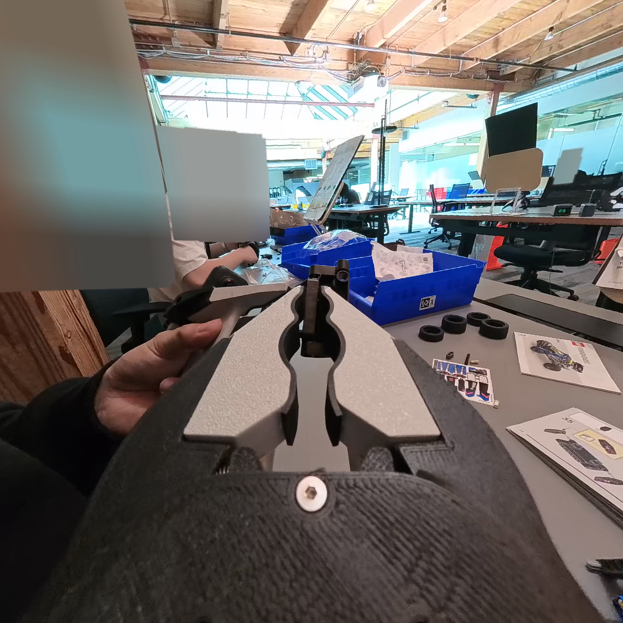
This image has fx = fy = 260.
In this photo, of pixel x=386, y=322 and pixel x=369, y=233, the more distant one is pixel x=369, y=233.
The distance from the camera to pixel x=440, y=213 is 217.2 centimeters.
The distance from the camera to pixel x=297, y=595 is 3.8 centimeters.
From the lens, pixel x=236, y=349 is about 8.9 centimeters away.
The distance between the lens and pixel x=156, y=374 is 20.4 centimeters.
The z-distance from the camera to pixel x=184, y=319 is 21.2 centimeters.
